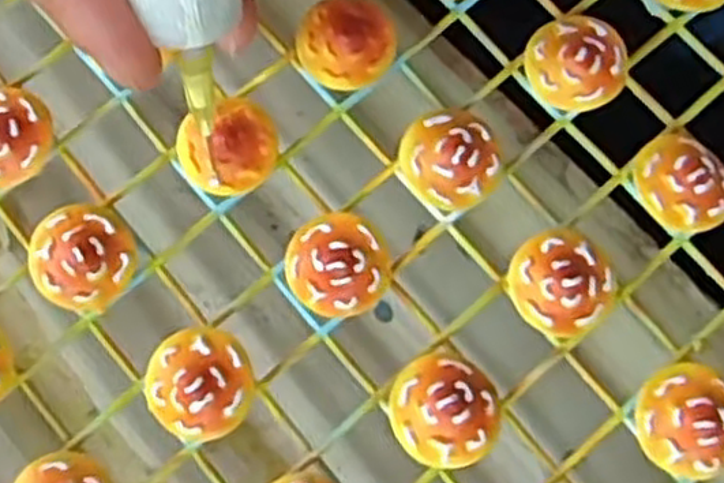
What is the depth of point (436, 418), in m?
0.17
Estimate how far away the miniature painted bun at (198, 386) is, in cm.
16.9
